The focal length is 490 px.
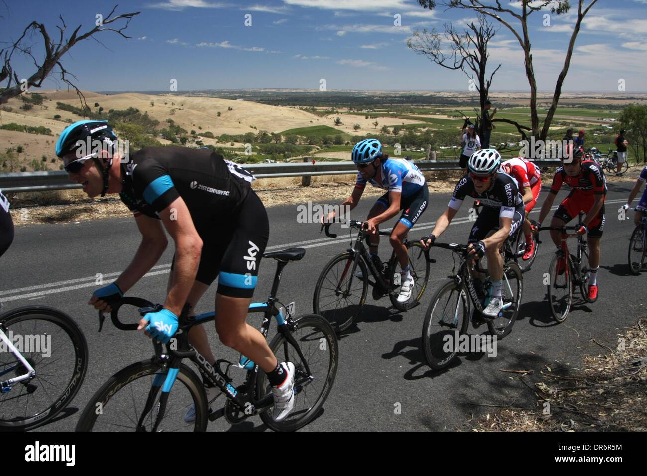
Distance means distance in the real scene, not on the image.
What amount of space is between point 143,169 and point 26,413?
91.6 inches

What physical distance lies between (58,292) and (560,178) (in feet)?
23.3

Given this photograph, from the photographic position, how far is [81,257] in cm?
743

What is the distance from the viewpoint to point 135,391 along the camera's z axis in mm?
2701

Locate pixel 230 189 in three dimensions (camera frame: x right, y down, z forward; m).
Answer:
(-0.60, -0.31, 3.16)

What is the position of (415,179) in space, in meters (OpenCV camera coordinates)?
(1.20, -0.76, 6.40)

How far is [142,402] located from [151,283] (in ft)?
12.8

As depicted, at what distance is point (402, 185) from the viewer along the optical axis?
20.9 ft

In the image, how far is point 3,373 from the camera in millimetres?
3676

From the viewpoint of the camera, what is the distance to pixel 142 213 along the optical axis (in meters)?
3.13

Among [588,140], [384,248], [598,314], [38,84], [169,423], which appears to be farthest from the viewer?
[588,140]

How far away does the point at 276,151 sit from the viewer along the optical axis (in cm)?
3959

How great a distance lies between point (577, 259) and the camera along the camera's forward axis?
263 inches

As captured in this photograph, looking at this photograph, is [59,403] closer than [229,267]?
No

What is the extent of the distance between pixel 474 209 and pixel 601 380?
26.7ft

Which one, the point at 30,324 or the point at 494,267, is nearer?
the point at 30,324

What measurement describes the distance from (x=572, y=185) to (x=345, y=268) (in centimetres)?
384

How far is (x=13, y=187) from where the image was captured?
32.3 feet

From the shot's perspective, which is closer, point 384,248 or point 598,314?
point 598,314

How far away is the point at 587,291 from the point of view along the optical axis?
7.03 metres

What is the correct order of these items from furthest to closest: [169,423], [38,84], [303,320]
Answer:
[38,84], [303,320], [169,423]

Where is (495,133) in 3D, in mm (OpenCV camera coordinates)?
(27293, -16502, 77750)

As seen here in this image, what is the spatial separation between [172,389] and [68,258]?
5365mm
